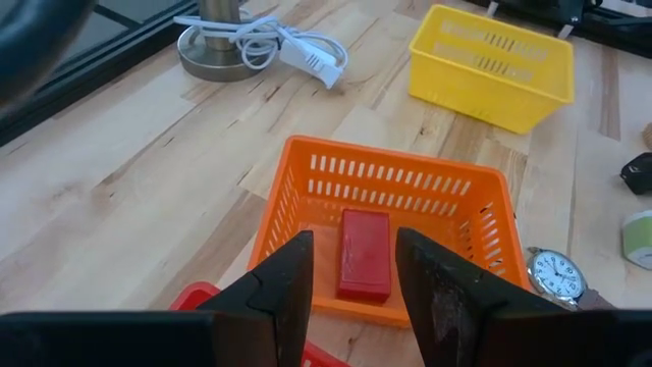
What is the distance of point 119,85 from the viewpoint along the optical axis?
13.12 inches

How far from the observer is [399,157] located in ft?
0.768

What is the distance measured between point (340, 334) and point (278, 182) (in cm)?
10.5

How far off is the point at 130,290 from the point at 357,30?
0.391m

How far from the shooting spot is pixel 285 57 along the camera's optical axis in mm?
350

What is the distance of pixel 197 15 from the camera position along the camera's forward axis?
0.381 m

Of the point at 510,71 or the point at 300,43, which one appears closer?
the point at 300,43

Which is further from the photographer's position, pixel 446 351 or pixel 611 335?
pixel 446 351

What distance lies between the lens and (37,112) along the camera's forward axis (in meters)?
0.288

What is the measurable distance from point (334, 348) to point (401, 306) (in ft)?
0.174

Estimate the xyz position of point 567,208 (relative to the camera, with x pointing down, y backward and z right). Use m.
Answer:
(0.019, -0.289, 0.212)

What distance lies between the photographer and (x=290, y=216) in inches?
9.43

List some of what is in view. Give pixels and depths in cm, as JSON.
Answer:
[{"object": "watch", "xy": [556, 275], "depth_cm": 24.2}, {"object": "orange basket", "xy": [480, 194], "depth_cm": 24.0}, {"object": "red block", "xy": [364, 254], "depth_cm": 22.7}]

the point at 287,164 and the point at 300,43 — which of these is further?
the point at 300,43

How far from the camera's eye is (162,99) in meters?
0.327

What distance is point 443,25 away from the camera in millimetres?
385

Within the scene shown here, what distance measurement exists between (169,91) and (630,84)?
1.822 ft

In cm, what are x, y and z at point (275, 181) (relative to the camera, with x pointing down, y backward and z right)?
(-0.3, -20.8, -3.3)
